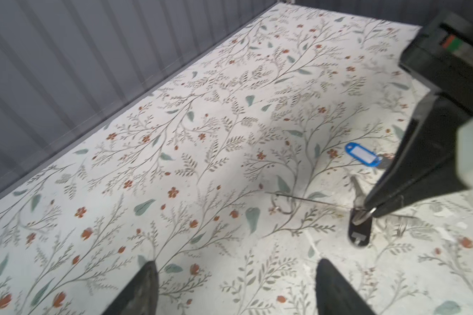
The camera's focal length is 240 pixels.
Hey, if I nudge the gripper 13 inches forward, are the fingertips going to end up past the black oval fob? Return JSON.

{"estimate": true}

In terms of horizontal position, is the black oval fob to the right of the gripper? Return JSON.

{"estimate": true}

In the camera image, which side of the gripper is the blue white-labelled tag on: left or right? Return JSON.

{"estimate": "right"}

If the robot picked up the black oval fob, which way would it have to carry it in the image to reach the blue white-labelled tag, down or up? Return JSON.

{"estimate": "up"}

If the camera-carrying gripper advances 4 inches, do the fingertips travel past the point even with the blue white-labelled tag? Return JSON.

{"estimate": false}

